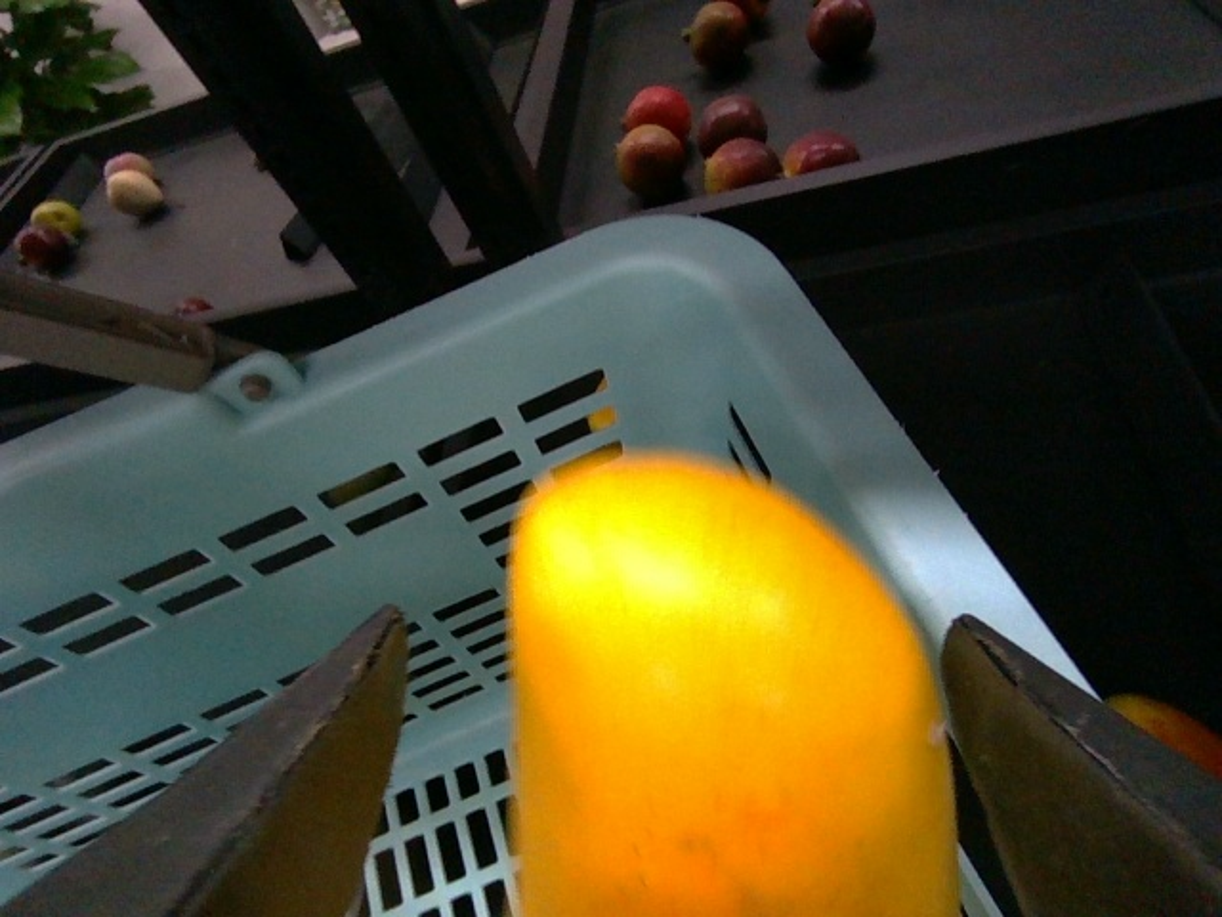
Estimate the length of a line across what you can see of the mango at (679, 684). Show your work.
Physical size ~ 5.5 cm
Endpoints: (514, 684), (934, 684)
Apparent size = 934 - 514 = 420 px
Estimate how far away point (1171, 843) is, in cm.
6.5
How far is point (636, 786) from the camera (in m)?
0.09
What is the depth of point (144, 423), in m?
0.18
